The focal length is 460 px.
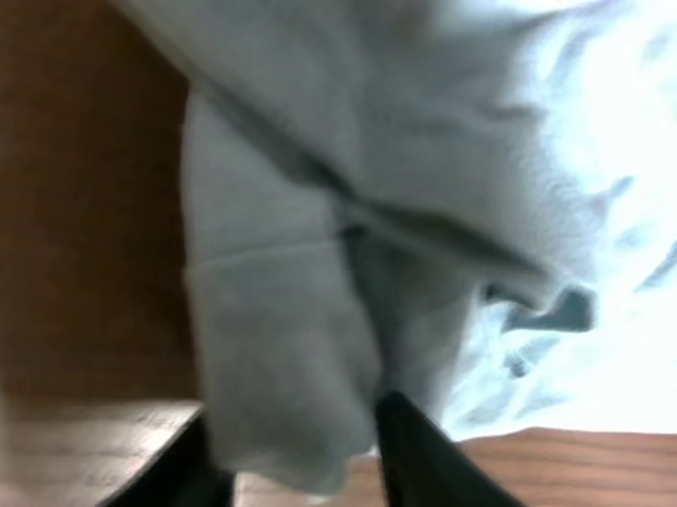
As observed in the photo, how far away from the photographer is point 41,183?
0.256 ft

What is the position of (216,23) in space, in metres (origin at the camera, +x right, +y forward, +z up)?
(-0.022, 0.079, 0.041)

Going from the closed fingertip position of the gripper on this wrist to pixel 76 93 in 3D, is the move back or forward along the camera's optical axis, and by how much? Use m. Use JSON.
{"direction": "back", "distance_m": 0.018}

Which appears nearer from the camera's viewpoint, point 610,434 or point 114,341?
point 114,341

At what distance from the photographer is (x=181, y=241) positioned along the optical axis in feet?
0.296

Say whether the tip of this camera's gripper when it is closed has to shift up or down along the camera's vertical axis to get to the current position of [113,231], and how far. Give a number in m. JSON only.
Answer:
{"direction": "up", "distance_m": 0.038}

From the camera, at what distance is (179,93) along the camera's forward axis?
0.275 feet

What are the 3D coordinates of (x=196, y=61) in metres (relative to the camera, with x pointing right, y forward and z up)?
(-0.026, 0.080, 0.035)

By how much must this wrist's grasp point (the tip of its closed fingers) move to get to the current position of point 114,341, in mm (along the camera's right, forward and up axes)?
(-38, -5, 16)

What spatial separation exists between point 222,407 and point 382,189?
0.053m

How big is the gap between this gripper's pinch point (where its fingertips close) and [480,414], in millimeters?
55

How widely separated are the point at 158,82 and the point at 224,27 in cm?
1.6

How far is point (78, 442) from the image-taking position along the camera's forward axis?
91 mm

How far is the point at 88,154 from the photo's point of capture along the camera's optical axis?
0.262 ft

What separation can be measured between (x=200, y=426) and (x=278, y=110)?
0.190 ft

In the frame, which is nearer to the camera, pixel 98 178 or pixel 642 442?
pixel 98 178

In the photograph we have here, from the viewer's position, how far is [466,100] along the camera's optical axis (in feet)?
0.330

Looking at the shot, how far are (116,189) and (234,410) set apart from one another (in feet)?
0.153

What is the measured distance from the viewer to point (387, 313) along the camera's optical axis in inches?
4.00

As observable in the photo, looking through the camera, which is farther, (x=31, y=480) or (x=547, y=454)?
(x=547, y=454)

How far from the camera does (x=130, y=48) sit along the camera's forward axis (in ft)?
0.258

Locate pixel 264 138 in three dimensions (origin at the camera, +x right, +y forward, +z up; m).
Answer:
(-0.014, 0.086, 0.022)

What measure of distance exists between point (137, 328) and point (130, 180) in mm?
30

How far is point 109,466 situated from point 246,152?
7.3 cm

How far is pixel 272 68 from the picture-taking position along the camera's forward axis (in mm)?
84
